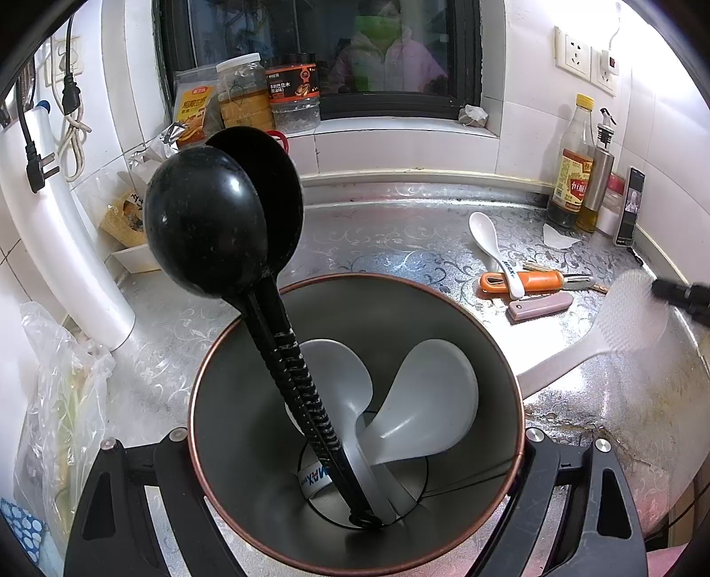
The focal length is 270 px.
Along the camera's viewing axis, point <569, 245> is 13.0 inches out.
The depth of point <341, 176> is 15.4 inches.
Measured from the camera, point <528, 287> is 10.1 inches away.
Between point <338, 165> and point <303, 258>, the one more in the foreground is point <303, 258>.
